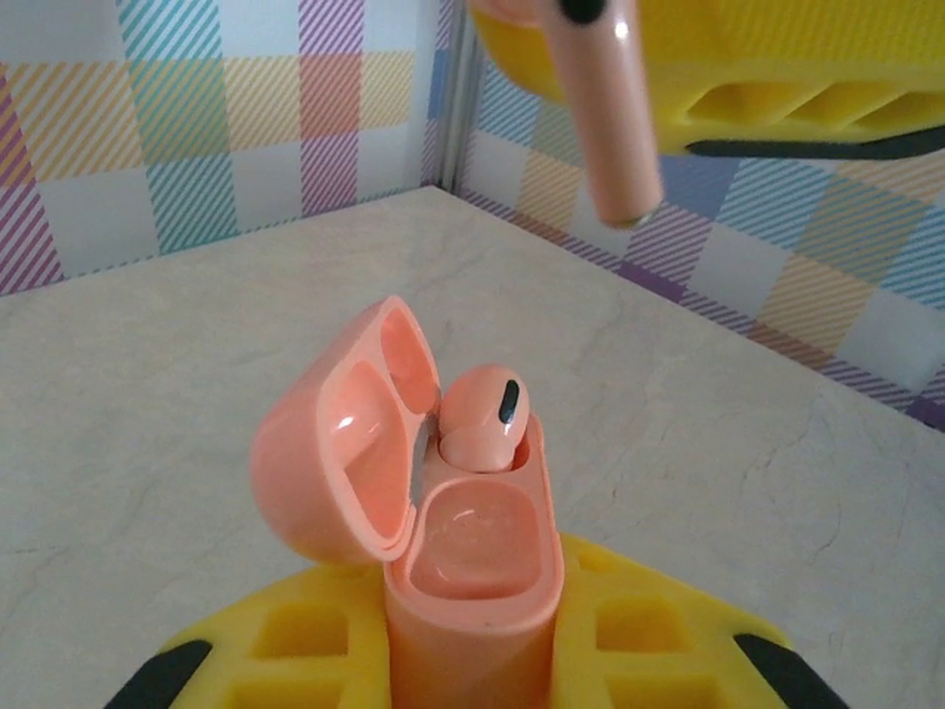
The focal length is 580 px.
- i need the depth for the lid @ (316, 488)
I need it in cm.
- Looks like 5.6cm.
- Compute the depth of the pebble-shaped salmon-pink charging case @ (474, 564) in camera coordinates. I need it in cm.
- About 6.9cm.
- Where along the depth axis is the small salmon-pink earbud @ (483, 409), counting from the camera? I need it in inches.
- That's 3.6in.
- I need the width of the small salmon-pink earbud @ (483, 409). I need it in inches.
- I'd say 0.6in.
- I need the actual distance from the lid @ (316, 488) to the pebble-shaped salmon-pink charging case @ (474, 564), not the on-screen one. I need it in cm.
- I'd say 2.4cm.
